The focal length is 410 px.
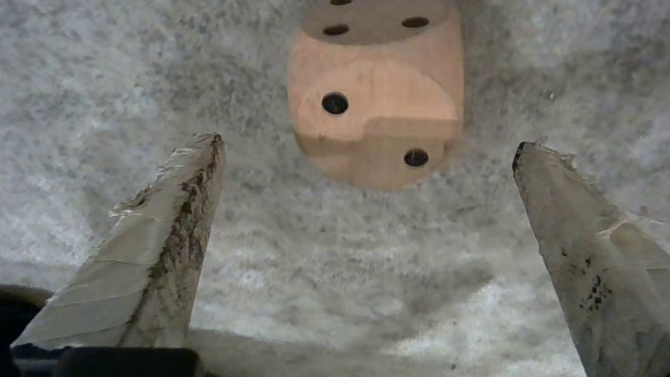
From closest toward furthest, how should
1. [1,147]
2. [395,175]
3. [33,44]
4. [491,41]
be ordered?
[395,175] → [491,41] → [33,44] → [1,147]

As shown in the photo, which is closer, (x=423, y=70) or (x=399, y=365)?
(x=423, y=70)

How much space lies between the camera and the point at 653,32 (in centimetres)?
14.6

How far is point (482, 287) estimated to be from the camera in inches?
10.07

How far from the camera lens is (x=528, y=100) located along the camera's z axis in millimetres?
170

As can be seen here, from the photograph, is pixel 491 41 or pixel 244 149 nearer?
pixel 491 41

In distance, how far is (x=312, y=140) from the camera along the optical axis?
130mm

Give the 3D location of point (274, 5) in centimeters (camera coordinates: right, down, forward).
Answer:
(-2.3, -7.0, 15.6)

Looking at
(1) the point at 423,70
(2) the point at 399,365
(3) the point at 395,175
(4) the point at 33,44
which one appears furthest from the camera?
(2) the point at 399,365

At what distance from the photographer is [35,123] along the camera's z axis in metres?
0.209

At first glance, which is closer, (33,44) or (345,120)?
(345,120)

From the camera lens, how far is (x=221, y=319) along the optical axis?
1.055 ft

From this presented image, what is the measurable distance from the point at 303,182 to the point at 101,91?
105 mm

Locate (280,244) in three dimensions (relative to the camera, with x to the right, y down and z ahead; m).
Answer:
(-0.033, 0.034, 0.251)

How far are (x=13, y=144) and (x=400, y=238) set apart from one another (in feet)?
0.716

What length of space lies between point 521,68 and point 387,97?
0.246 ft

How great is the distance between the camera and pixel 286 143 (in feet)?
0.653

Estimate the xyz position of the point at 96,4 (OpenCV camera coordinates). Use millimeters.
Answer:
(-96, -74, 163)

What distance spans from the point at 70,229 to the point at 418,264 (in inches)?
8.80

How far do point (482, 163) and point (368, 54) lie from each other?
0.339ft

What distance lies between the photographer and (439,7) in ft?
0.419

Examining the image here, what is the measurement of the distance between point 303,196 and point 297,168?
0.020 m

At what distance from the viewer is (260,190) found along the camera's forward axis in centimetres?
22.2
